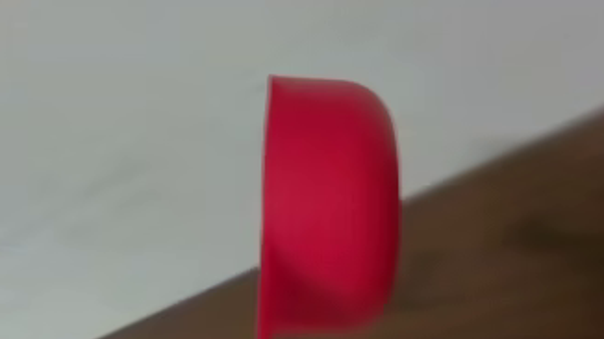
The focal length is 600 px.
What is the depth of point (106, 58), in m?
0.412
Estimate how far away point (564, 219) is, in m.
0.377
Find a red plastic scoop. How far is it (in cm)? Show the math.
Pixel: (332, 186)
Opposite edges: (262, 231), (398, 237)
Apparent size = sqrt((398 - 262)^2 + (237 - 231)^2) = 136 px
True size ≈ 2.3 cm
Depth = focal length * true size / apparent size = 600 * 2.3 / 136 = 10.1 cm
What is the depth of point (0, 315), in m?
0.591
